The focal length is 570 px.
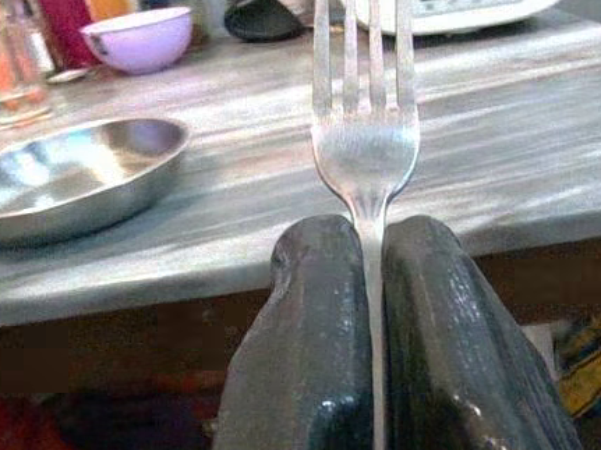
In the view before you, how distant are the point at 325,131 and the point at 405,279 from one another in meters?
0.05

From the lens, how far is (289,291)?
7.3 centimetres

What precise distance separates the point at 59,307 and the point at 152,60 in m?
0.50

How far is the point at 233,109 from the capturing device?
21.09 inches

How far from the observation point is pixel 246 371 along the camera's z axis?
2.54 inches

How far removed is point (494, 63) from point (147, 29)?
41.9 centimetres

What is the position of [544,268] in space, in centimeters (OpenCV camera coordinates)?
(12.0, 2.1, 27.0)

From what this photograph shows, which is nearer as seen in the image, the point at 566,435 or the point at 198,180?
the point at 566,435

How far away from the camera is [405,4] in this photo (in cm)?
15.3

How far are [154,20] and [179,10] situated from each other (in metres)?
0.04

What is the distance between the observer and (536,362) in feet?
0.21

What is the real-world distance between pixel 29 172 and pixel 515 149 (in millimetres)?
322

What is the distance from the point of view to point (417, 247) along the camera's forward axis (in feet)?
0.27

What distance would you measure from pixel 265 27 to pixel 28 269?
1.860 feet

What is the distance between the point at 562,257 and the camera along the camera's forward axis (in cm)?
26.7

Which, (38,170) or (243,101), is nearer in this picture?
(38,170)

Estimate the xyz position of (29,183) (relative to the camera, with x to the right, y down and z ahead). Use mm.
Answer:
(-184, -29, 396)

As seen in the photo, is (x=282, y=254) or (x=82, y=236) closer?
(x=282, y=254)

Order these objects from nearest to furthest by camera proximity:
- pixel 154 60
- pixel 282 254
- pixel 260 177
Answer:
pixel 282 254
pixel 260 177
pixel 154 60

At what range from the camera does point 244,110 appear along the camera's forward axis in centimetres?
52.4

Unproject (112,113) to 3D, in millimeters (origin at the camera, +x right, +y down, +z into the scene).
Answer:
(-204, -122, 629)

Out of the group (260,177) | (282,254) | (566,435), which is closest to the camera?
(566,435)

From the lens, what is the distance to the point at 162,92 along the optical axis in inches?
26.34
